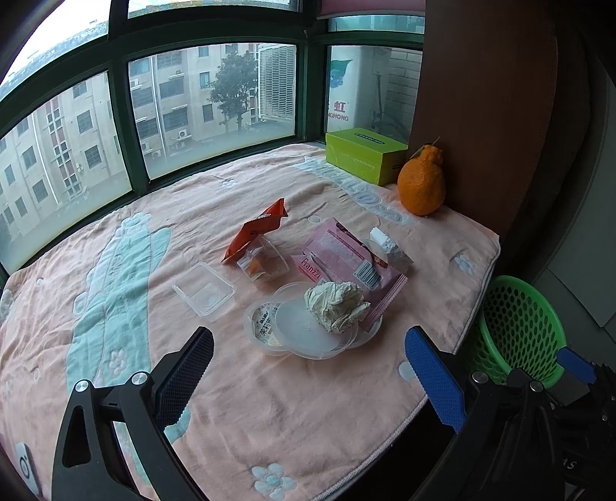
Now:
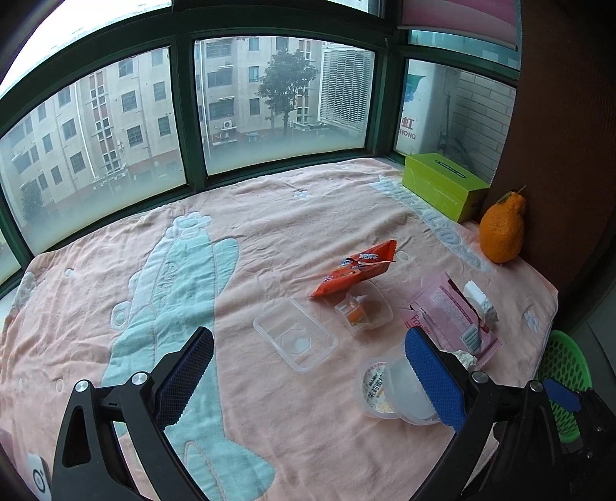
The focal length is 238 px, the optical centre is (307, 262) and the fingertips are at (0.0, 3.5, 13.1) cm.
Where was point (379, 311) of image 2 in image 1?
[280, 264]
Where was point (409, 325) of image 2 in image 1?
[302, 269]
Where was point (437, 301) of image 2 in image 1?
[325, 243]
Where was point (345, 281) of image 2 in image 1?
[242, 240]
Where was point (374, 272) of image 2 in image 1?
[265, 227]
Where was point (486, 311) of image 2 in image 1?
[389, 251]
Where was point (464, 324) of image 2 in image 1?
[355, 260]
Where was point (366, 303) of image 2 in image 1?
[264, 257]
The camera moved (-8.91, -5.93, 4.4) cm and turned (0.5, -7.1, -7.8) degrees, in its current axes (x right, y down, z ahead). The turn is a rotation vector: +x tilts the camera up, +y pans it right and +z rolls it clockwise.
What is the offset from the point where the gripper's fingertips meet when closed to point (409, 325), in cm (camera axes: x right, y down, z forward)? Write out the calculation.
In image 1: (302, 269)
Lens distortion: too large to triangulate
Depth: about 24.7 cm
Right of the camera: about 11.6 cm
Down from the camera: about 7.2 cm
From the fingertips = (right, down, depth) - fingertips = (11.6, 7.2, 24.7) - (0.0, 3.5, 13.1) = (11.6, 3.7, 11.6) cm
Between the fingers? no
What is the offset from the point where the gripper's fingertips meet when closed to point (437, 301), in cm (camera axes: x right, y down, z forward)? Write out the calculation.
In image 1: (325, 243)
Lens distortion: too large to triangulate
Depth: about 23.8 cm
Right of the camera: about 14.8 cm
Down from the camera: about 4.5 cm
From the fingertips = (right, down, depth) - fingertips = (14.8, 4.5, 23.8) - (0.0, 3.5, 13.1) = (14.8, 1.0, 10.7) cm
Between the fingers? no
